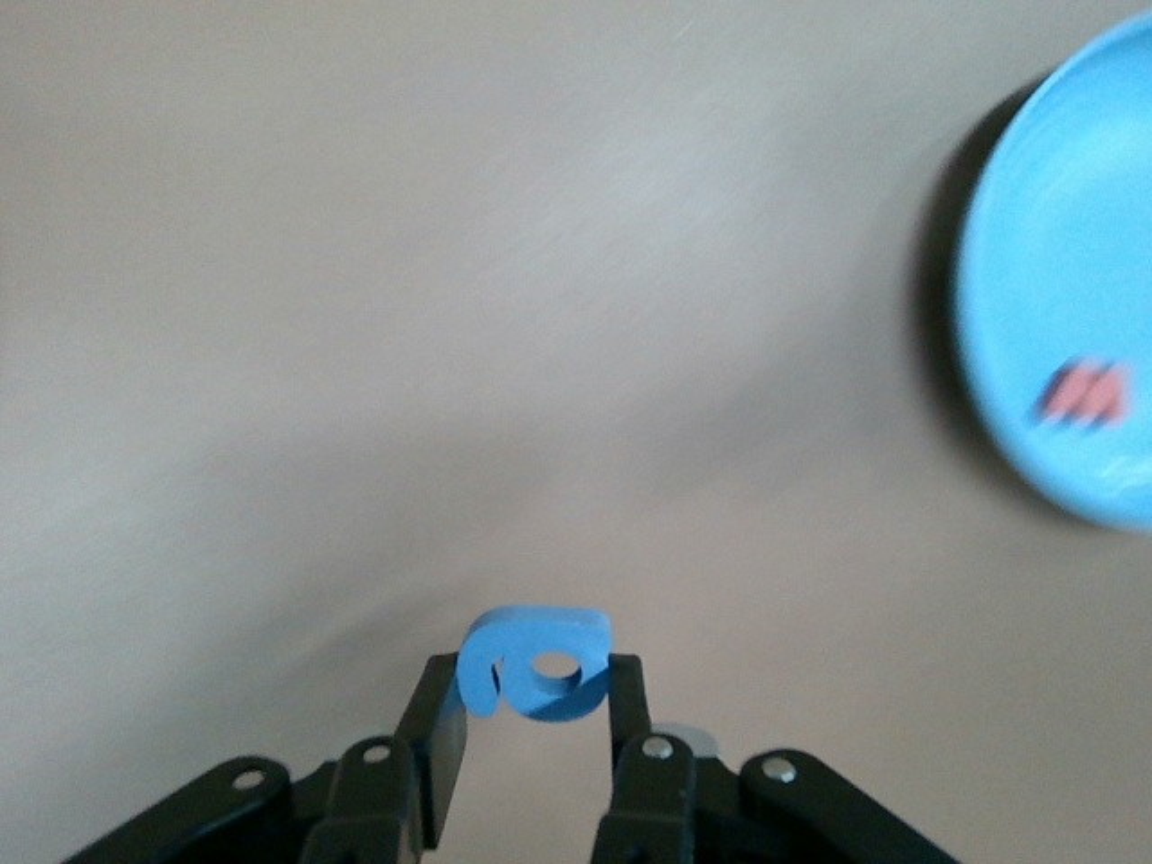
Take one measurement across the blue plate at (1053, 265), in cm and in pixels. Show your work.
Real size ≈ 16.1 cm
Opposite edges: (1053, 74), (1053, 501)
Size in the image = 501 - 74 = 427 px
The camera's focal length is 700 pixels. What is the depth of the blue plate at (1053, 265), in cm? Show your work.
Distance from the camera = focal length * real size / size in the image = 700 * 16.1 / 427 = 26.4 cm
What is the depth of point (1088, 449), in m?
0.29
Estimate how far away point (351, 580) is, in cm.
26.5
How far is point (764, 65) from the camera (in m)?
0.26
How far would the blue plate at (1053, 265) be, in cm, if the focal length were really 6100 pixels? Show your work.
Distance from the camera = focal length * real size / size in the image = 6100 * 16.1 / 427 = 230.0 cm
